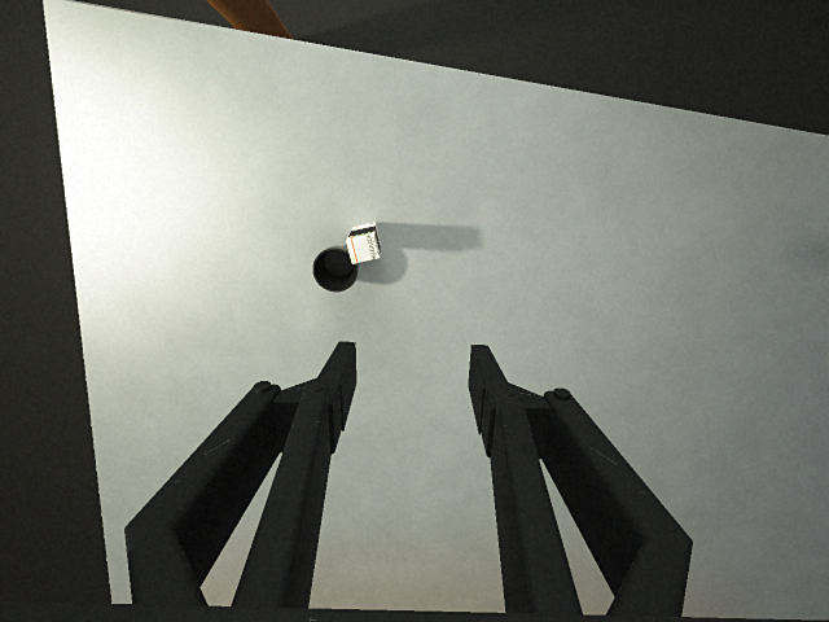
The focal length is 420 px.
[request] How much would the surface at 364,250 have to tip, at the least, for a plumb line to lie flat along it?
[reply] ~90 deg
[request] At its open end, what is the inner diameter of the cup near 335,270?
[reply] ~5cm
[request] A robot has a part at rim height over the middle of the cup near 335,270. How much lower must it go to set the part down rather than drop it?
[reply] ~5cm
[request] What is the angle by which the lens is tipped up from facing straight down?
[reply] ~19 deg
